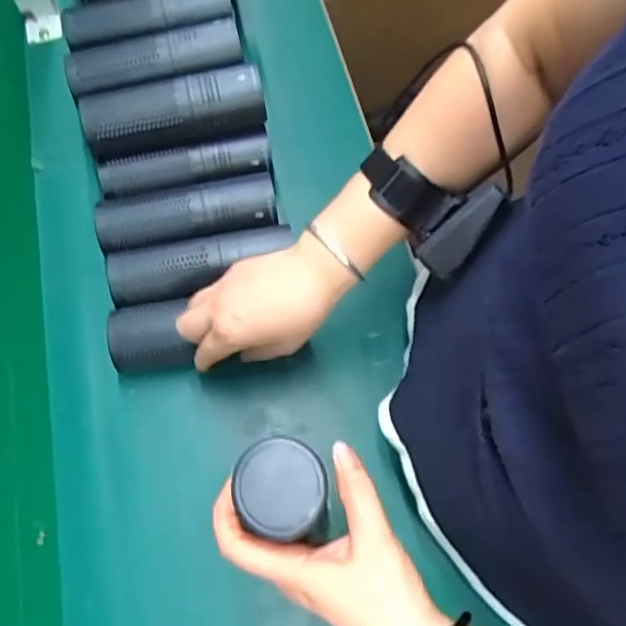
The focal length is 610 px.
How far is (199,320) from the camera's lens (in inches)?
17.79

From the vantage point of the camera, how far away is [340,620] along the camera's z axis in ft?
1.124

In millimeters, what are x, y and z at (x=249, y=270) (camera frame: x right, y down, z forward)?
(-48, -32, 458)

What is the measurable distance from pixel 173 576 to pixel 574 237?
1.358 ft

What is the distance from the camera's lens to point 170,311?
51.4 cm

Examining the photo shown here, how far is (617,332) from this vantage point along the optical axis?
0.199 m

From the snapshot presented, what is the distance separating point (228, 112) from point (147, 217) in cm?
12.0

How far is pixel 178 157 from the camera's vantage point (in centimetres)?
55.7

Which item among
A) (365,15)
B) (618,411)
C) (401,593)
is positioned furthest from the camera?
(365,15)

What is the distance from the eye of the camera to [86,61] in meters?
0.546

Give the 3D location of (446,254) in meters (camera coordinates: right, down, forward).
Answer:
(0.089, -0.040, 0.411)

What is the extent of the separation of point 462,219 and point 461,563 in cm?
23.0

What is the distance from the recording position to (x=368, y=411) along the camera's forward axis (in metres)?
0.527

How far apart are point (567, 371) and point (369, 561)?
17.3 cm

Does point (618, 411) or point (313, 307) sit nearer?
point (618, 411)

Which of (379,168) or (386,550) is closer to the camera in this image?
(386,550)

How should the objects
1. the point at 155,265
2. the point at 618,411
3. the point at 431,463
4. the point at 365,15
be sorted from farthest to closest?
the point at 365,15, the point at 155,265, the point at 431,463, the point at 618,411

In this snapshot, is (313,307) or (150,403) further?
(150,403)

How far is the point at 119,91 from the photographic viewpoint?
1.746 feet

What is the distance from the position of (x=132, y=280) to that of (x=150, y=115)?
14.7cm

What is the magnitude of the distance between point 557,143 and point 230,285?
0.276 m

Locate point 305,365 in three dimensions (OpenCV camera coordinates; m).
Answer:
(-0.007, 0.046, 0.550)

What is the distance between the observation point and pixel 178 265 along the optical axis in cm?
51.5
